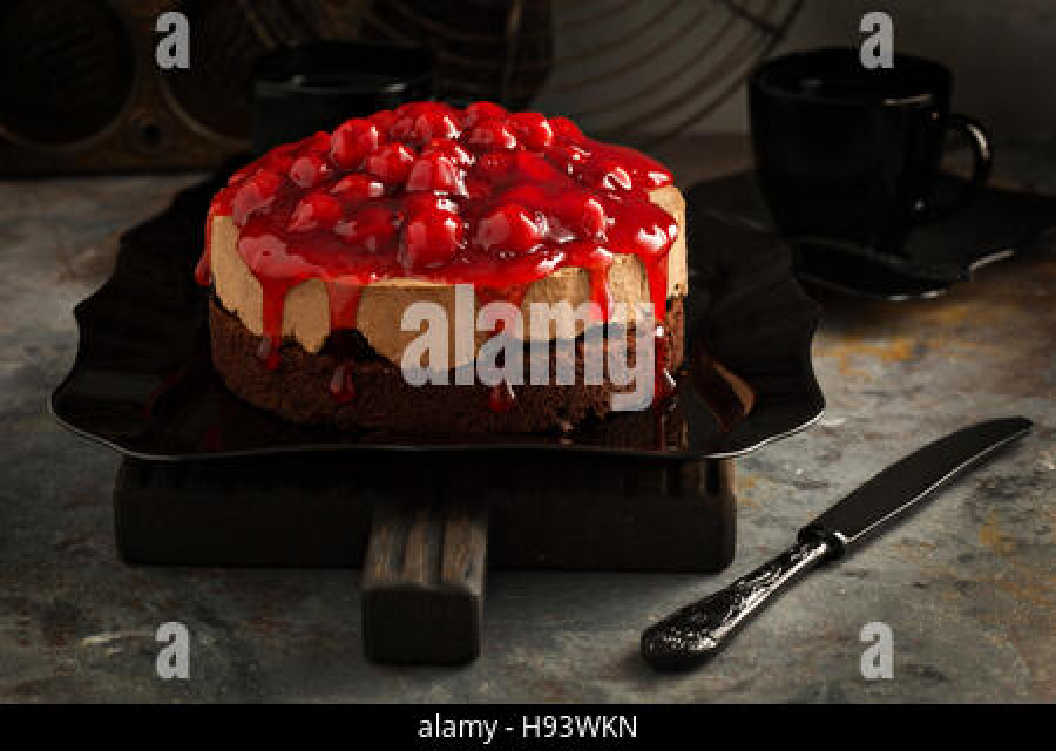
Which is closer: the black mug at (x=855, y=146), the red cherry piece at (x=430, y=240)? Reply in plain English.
When the black mug at (x=855, y=146) and the red cherry piece at (x=430, y=240) are compared by distance to the camera, the closer is the red cherry piece.

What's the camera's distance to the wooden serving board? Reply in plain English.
From the viewpoint of this photo, the wooden serving board is 790 mm away.

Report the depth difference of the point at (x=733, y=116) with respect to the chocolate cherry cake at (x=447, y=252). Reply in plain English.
The camera's distance to the point at (x=733, y=116) is greater than its distance to the chocolate cherry cake at (x=447, y=252) by 498 mm.

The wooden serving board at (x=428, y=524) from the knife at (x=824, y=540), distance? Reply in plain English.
Taking depth into account, the wooden serving board at (x=428, y=524) and the knife at (x=824, y=540) are 140 mm apart.

